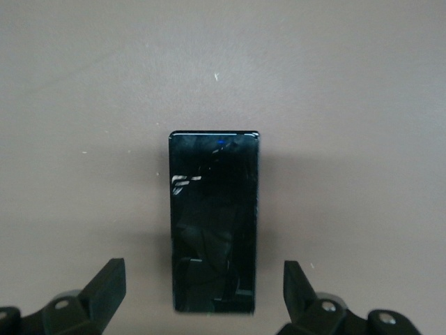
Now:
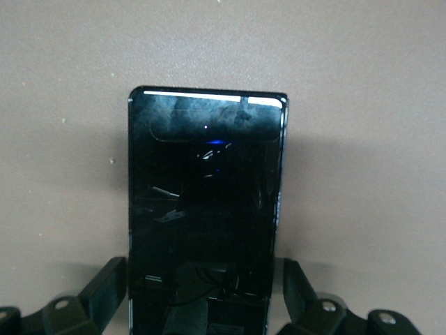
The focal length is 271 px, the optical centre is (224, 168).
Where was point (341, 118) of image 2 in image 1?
[292, 141]
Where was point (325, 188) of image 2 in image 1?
[285, 183]
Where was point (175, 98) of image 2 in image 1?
[195, 136]
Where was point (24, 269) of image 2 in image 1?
[105, 242]
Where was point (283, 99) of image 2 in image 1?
[256, 134]
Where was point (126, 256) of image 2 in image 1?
[167, 231]
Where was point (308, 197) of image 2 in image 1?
[276, 189]
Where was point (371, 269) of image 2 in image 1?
[318, 232]
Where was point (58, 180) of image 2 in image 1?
[126, 186]
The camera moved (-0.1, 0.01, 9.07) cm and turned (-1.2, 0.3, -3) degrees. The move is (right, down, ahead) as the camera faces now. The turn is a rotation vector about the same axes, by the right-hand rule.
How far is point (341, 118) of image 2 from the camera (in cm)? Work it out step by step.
Match in image 1: (292, 141)
Lens distortion: small
Corrected for the turn = (292, 141) rotated by (1.2, -0.3, 3) degrees = (292, 139)
Disparity in x = 292 - 341 = -49 px
Pixels from centre = 292 - 224 = 68 px
Depth = (focal length * move right - pixels from centre * move ahead) / disparity = (271 * (-0.1) - 68 * 9.07) / (-49) = (-27.1 - 616.76) / (-49) = -643.86 / (-49) = 13.1 cm
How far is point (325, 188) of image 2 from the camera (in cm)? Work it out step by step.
Match in image 1: (285, 183)
Lens distortion: small
Corrected for the turn = (285, 183) rotated by (1.2, -0.3, 3) degrees = (283, 180)
Disparity in x = 283 - 325 = -42 px
Pixels from centre = 283 - 224 = 59 px
Depth = (focal length * move right - pixels from centre * move ahead) / disparity = (271 * (-0.1) - 59 * 9.07) / (-42) = (-27.1 - 535.13) / (-42) = -562.23 / (-42) = 13.4 cm
